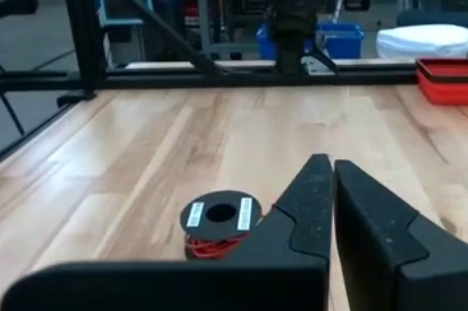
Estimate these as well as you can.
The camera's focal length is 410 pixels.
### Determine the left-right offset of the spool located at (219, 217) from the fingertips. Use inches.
Should be 2.9 in left.

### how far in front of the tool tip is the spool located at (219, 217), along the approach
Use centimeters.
19.6 cm.

